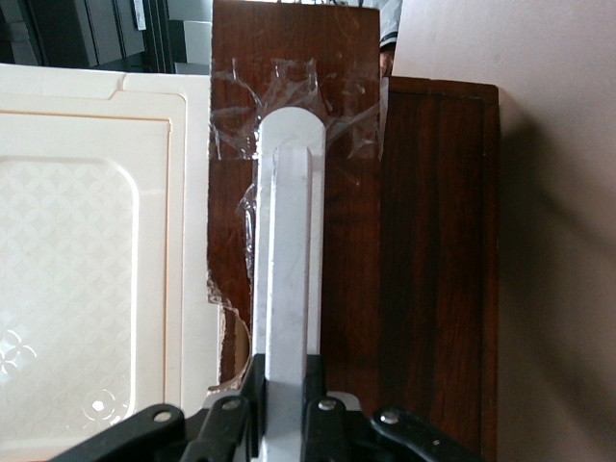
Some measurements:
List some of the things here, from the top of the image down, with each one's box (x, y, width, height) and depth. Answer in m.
1. dark brown wooden box: [208, 0, 291, 461]; 0.279 m
2. white plastic container: [0, 65, 218, 397]; 0.269 m

